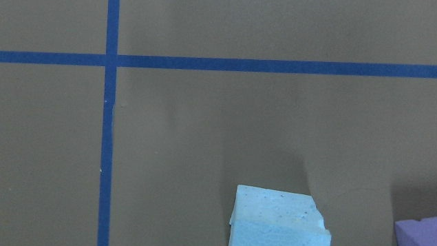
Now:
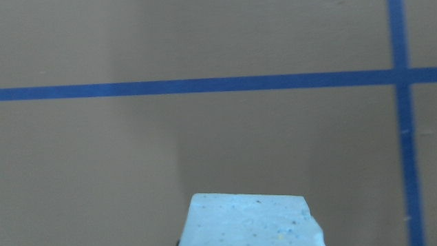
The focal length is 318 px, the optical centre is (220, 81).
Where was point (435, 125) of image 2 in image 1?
[129, 100]
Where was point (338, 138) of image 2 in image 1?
[61, 103]
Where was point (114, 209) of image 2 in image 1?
out of view
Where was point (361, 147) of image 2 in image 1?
[76, 112]
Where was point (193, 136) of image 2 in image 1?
out of view
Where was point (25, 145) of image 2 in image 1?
out of view
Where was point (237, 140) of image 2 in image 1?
out of view
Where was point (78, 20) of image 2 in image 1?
out of view
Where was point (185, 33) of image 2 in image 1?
out of view
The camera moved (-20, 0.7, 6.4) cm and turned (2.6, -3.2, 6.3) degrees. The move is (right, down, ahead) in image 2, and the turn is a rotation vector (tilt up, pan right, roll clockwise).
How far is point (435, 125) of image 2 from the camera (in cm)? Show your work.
Match in image 1: (129, 100)
Lens distortion: small
With the camera's turn undone = (129, 100) rotated by (-2.6, 3.2, -6.3) degrees = (151, 123)
Parallax in x = 151 − 435 = -284 px
Pixels from centre = 151 − 220 = -69 px
Depth = (focal length × move right − pixels from centre × move ahead) / parallax = (318 × (-20) − (-69) × 6.4) / (-284) = (-6360 − (-441.6)) / (-284) = -5918.4 / (-284) = 20.8 cm
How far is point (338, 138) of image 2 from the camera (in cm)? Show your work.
Match in image 1: (61, 103)
Lens distortion: small
With the camera's turn undone = (61, 103) rotated by (-2.6, 3.2, -6.3) degrees = (86, 133)
Parallax in x = 86 − 338 = -252 px
Pixels from centre = 86 − 220 = -134 px
Depth = (focal length × move right − pixels from centre × move ahead) / parallax = (318 × (-20) − (-134) × 6.4) / (-252) = (-6360 − (-857.6)) / (-252) = -5502.4 / (-252) = 21.8 cm
